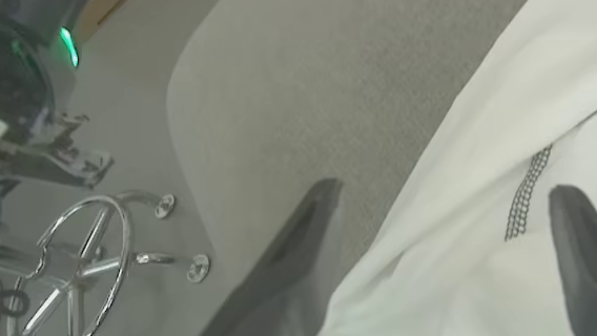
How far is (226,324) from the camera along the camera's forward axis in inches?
3.11

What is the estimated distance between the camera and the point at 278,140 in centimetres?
33.3

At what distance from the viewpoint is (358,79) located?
311 millimetres

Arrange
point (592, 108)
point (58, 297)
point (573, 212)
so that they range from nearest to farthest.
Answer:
point (573, 212) → point (592, 108) → point (58, 297)

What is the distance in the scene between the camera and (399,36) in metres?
0.303

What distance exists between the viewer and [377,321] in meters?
0.228

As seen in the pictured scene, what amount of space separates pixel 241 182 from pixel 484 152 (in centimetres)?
16.4

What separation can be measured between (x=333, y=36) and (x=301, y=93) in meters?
0.046

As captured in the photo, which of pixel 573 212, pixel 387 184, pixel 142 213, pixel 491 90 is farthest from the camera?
pixel 142 213

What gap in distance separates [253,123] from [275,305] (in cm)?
28.1

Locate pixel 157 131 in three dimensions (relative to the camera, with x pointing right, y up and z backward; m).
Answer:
(-0.317, 0.085, -1.315)

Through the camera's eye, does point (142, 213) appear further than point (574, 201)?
Yes

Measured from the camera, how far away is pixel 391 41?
0.307 m

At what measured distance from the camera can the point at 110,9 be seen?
1.798m

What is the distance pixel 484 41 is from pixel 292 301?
21.6 centimetres

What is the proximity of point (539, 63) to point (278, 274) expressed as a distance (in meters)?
0.188

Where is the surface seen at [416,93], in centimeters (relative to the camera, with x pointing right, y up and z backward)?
(6.3, 4.0, -27.3)

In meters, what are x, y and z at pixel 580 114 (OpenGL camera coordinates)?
(0.118, 0.022, -0.199)

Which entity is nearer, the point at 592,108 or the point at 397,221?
the point at 592,108

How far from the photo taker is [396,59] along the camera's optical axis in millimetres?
296

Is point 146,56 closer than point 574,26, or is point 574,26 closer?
point 574,26

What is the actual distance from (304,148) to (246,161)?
0.048m

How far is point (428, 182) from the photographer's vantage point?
236 mm
